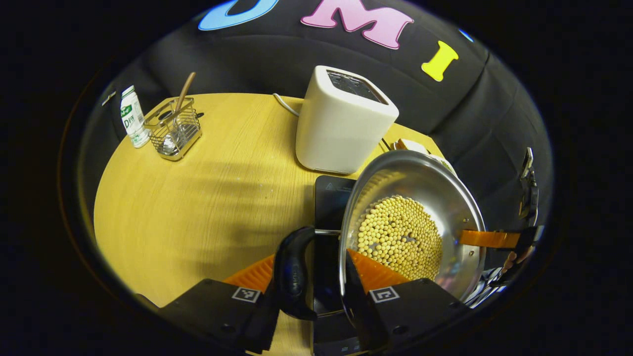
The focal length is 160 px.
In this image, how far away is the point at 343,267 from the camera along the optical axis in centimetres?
8.9

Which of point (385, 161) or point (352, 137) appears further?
point (352, 137)

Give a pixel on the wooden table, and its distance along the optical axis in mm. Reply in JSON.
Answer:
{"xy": [198, 198], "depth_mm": 204}

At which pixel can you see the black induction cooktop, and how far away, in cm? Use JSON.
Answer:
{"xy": [330, 195], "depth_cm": 21.5}

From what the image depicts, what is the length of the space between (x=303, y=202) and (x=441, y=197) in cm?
24.2

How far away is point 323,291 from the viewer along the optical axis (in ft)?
0.432

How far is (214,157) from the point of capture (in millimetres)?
252

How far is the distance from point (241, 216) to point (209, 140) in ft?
0.660

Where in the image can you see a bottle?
(132, 118)

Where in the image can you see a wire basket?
(173, 131)

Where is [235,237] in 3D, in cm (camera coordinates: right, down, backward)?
(-11.4, 9.0, -19.2)

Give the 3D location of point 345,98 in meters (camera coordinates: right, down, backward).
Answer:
(0.034, -0.108, -0.155)

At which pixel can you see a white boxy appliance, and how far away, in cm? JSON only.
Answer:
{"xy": [341, 123], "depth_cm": 18.8}

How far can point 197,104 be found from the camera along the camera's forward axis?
13.07 inches

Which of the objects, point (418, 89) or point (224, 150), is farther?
point (418, 89)

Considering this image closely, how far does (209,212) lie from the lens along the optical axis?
19.9 cm

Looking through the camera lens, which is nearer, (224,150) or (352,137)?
(352,137)

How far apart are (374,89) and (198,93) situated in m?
0.627

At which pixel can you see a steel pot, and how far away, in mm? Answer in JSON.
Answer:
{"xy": [445, 198], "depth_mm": 205}

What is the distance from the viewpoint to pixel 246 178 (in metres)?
0.248

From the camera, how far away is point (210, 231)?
18.4 centimetres

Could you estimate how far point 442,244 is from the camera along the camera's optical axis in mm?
189

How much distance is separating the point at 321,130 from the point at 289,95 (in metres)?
0.398
